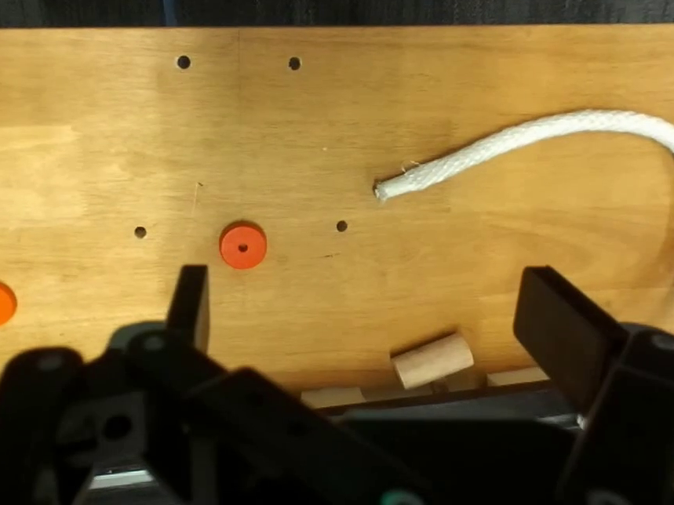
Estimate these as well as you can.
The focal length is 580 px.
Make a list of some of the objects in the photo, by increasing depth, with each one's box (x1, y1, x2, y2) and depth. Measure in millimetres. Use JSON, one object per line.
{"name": "orange wooden disc", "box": [220, 223, 267, 269], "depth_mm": 456}
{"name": "wooden cylinder", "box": [391, 332, 474, 389], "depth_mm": 492}
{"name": "wooden block", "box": [301, 387, 366, 409], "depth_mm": 497}
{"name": "wooden block", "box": [487, 367, 548, 386], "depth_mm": 517}

